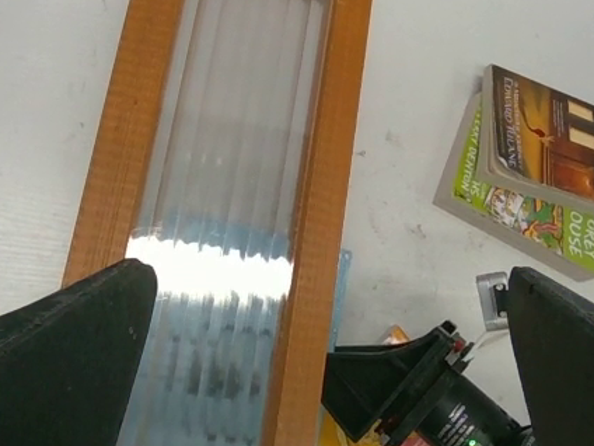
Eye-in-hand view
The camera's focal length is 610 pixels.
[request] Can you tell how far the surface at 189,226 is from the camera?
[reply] 10.0 in from the camera.
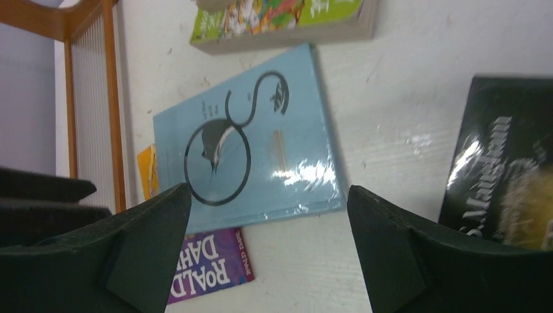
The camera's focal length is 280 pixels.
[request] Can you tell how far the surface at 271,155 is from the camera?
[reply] 10.3 in from the camera.
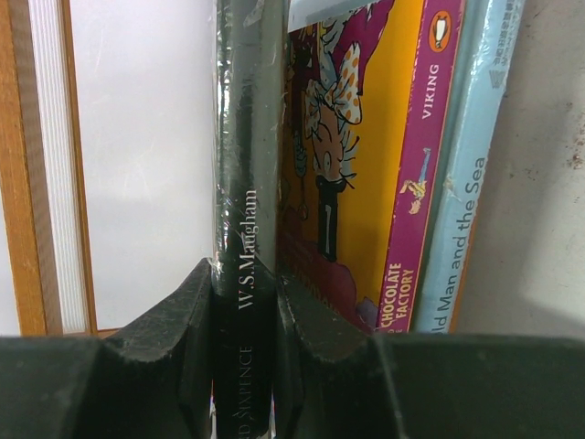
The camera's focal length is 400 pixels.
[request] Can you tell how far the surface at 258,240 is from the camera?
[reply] 4.1 in from the camera.
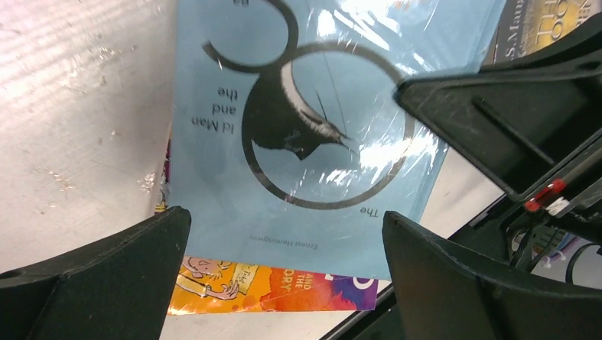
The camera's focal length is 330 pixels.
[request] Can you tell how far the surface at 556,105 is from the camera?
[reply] 6.3 in from the camera.
